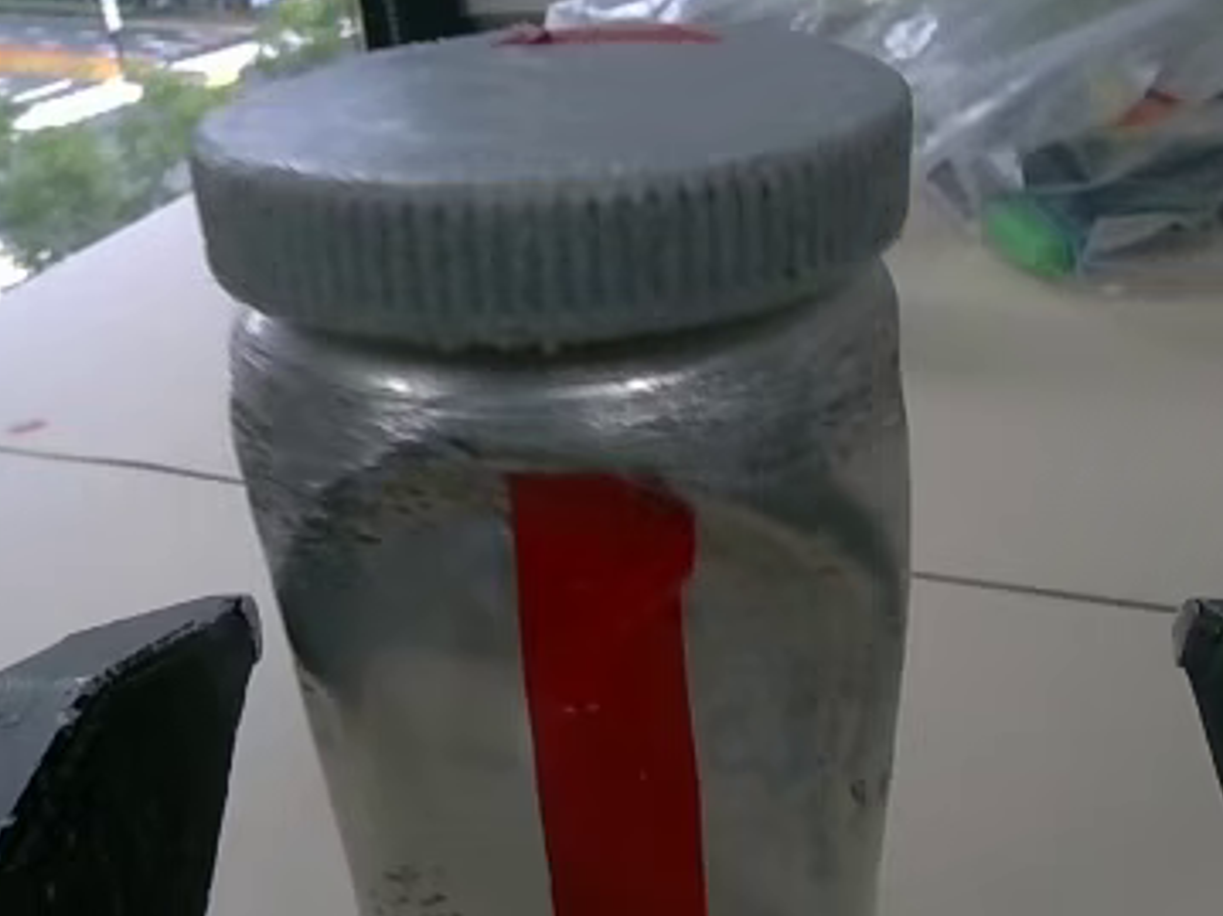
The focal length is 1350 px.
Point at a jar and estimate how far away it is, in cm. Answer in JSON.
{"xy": [570, 778], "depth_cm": 9.4}
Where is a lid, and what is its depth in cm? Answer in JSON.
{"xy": [550, 178], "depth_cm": 7.4}
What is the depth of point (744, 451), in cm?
8.2
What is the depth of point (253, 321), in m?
0.087
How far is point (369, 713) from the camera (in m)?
0.094
